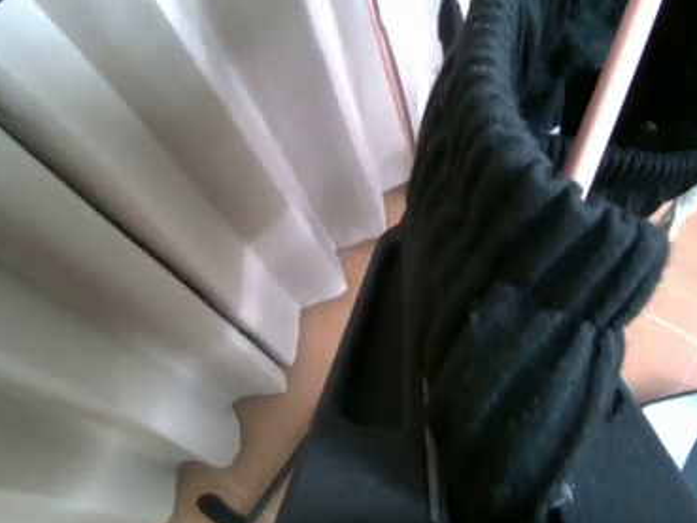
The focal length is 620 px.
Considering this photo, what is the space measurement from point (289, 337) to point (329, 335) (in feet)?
0.323

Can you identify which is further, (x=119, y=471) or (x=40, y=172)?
(x=119, y=471)

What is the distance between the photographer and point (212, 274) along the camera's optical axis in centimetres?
100.9

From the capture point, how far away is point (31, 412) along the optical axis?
85.0 cm

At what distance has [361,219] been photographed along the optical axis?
138.8 centimetres

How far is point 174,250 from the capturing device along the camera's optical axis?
901 mm

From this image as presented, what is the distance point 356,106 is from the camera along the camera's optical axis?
1.119m

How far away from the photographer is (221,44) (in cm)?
79.1

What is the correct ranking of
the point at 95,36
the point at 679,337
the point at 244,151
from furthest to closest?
the point at 679,337, the point at 244,151, the point at 95,36

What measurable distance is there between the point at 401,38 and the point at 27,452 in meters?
0.862

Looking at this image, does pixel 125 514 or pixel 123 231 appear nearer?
pixel 123 231

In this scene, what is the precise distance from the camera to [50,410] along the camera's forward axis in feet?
2.865

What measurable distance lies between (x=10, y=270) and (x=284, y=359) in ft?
2.330

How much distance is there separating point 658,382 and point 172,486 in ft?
3.422

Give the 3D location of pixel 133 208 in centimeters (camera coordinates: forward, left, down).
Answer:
(79.3, 26.5, -6.6)

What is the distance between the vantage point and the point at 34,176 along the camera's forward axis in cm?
66.3

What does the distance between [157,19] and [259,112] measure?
0.908 ft

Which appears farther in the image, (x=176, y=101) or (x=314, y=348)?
(x=314, y=348)

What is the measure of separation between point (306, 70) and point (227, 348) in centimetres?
51.6

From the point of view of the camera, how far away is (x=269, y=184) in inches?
38.77

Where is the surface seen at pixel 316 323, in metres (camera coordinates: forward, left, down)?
(1.460, 0.071, 0.146)

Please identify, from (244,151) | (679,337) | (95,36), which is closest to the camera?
(95,36)

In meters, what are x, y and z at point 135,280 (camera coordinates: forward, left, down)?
(0.867, 0.287, 0.026)
